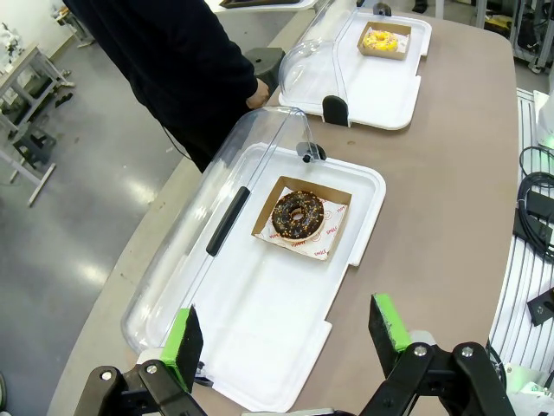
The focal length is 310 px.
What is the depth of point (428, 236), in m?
0.49
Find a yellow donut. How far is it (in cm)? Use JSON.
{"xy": [377, 39], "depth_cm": 70.7}
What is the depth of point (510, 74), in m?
0.59
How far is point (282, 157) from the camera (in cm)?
61.8
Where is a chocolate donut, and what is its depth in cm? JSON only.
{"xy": [299, 203], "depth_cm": 54.8}
